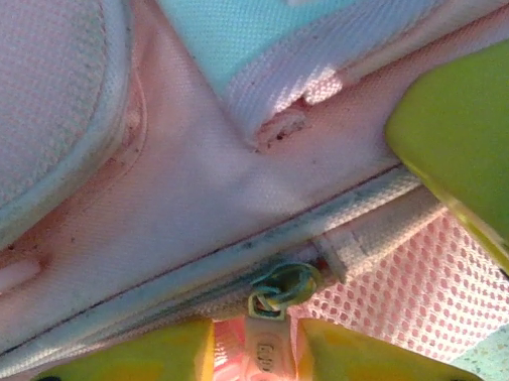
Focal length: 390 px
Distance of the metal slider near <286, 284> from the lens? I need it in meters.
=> 0.080 meters
